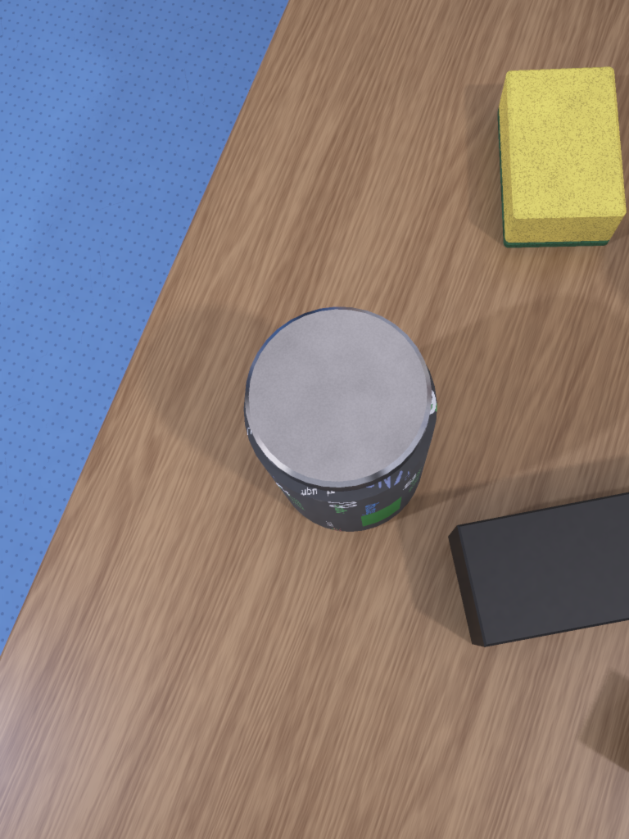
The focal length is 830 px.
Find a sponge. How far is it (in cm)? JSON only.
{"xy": [560, 157], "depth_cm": 46.2}
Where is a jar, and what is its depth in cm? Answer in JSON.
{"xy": [341, 415], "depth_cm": 33.1}
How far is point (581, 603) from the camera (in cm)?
38.8
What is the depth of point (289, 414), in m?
0.33
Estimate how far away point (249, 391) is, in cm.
33.6
